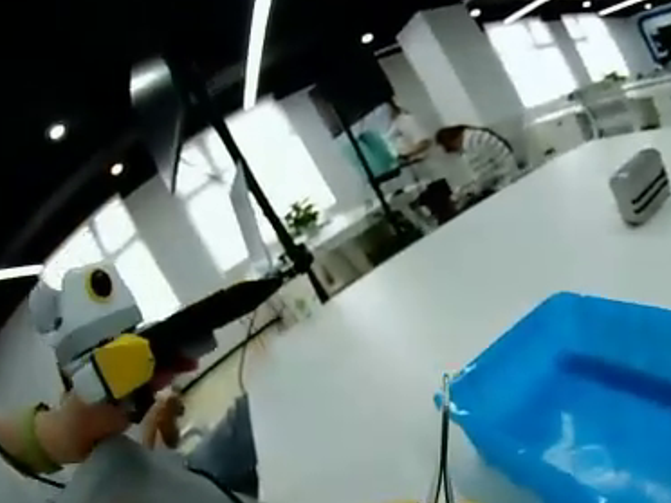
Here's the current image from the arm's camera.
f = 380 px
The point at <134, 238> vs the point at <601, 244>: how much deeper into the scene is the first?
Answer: Something like 380.6 centimeters.
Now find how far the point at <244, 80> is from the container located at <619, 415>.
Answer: Approximately 442.3 centimeters.
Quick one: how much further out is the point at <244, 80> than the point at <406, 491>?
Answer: Just about 368.1 centimeters.
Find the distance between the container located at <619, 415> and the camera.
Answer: Approximately 15.6 centimeters.
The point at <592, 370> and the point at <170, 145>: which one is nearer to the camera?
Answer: I'd say the point at <592, 370>.
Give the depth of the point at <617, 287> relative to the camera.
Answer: Maybe 27.0 centimeters.
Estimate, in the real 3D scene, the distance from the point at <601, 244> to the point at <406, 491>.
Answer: Approximately 34.6 centimeters.
